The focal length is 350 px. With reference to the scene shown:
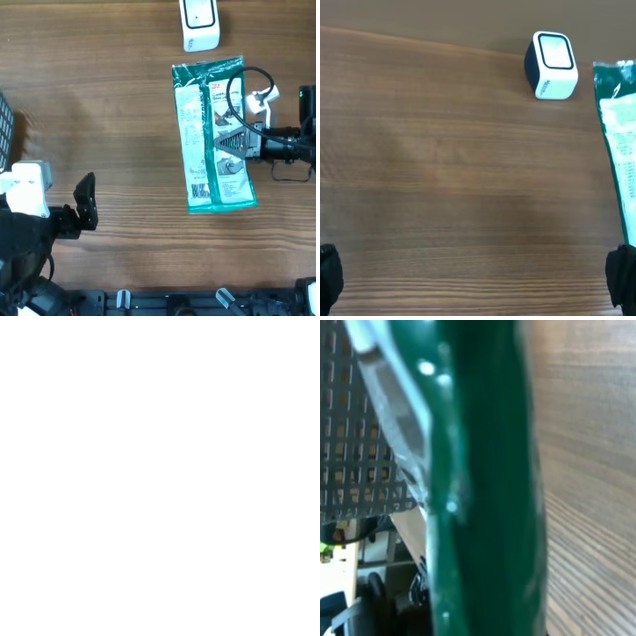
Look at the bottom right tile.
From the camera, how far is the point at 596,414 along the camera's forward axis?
0.933 feet

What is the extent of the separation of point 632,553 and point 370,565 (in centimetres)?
234.8

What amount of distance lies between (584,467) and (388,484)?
0.349m

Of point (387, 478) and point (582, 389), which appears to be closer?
point (582, 389)

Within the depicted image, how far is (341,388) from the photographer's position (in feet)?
1.514

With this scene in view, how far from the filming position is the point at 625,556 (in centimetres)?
25.7

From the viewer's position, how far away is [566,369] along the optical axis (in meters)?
0.319

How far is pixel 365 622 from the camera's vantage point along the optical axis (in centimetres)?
44.1

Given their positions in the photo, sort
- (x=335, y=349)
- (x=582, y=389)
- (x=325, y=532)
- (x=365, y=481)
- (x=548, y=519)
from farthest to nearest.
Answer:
(x=325, y=532)
(x=365, y=481)
(x=335, y=349)
(x=548, y=519)
(x=582, y=389)

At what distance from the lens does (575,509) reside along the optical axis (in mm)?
306

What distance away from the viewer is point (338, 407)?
469 mm

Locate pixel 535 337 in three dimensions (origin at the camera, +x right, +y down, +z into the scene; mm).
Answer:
(62, -150, 361)

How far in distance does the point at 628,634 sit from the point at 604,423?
163 mm

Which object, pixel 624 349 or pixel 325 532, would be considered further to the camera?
pixel 325 532

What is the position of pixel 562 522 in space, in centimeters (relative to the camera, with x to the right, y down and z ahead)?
(7.9, 4.2, 32.2)

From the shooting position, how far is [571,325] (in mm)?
312

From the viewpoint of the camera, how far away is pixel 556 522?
32.8 cm

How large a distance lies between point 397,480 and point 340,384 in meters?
0.170

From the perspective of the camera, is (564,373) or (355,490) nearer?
(564,373)

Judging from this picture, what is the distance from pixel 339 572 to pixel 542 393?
261.0 centimetres

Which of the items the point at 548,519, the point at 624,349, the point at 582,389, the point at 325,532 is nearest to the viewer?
the point at 624,349

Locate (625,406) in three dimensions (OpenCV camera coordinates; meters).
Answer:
(0.114, -0.055, 0.258)

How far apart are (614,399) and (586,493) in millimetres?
82
